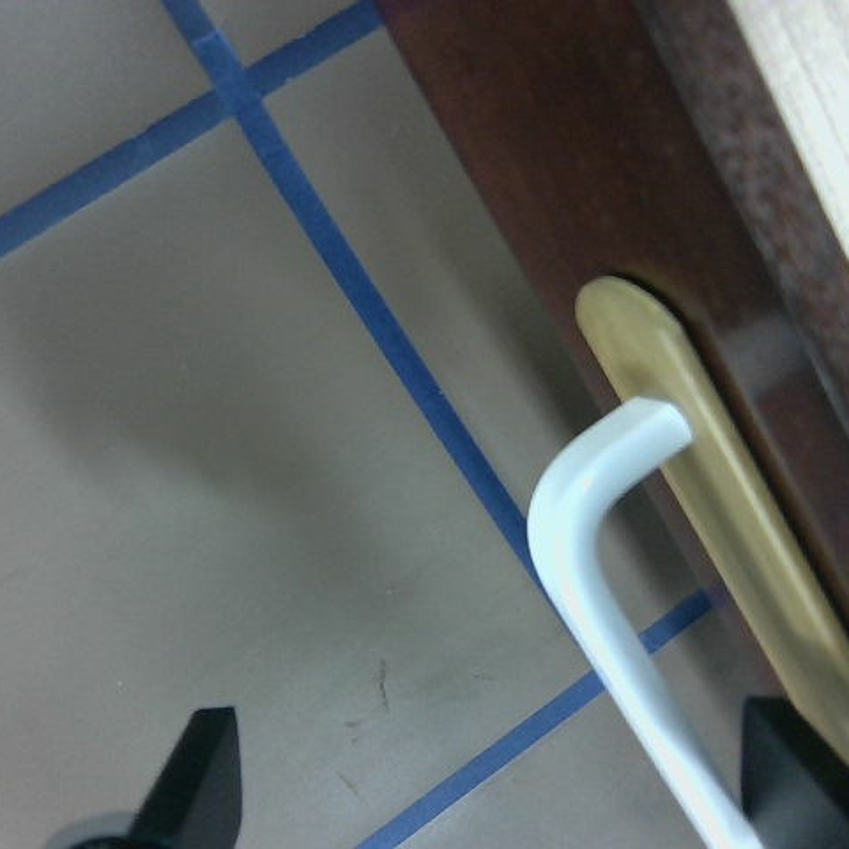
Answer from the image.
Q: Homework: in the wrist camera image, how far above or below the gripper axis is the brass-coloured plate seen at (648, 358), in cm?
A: up: 7.1 centimetres
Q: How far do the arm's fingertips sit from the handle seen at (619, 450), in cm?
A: about 6.0 centimetres
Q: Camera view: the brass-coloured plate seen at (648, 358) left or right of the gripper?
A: right
